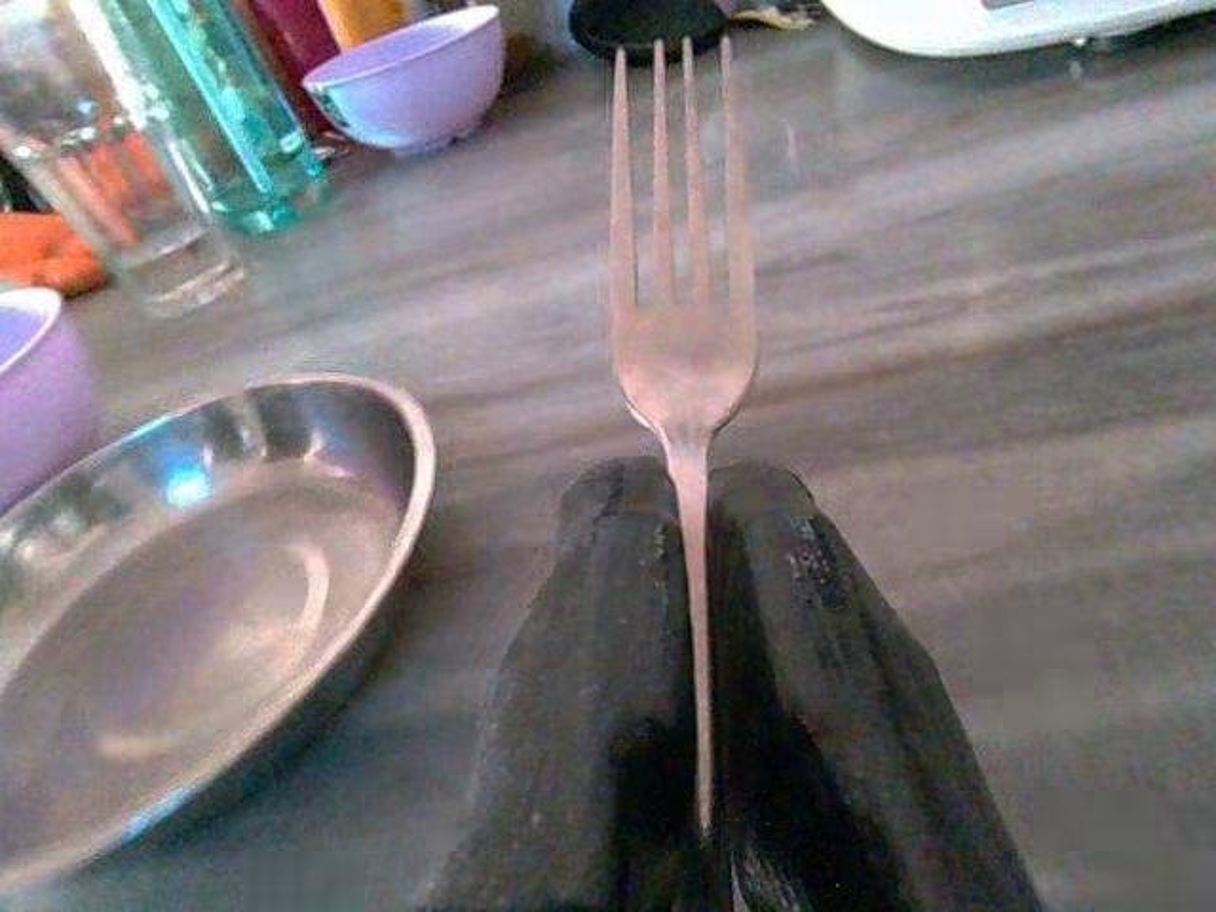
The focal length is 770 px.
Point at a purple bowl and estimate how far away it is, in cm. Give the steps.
Position in the image: (411, 90)
Edge pixels: (332, 118), (501, 57)
Size in pixels = sqrt((501 - 332)**2 + (118 - 57)**2) = 180 px
Actual size ~ 11.3 cm
Depth = focal length * actual size / size in pixels = 770 * 11.3 / 180 = 48.3 cm
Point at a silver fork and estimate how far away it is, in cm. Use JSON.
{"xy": [681, 352], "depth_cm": 11.4}
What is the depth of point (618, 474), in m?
0.092
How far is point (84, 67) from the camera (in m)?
0.361
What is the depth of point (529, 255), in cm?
32.7
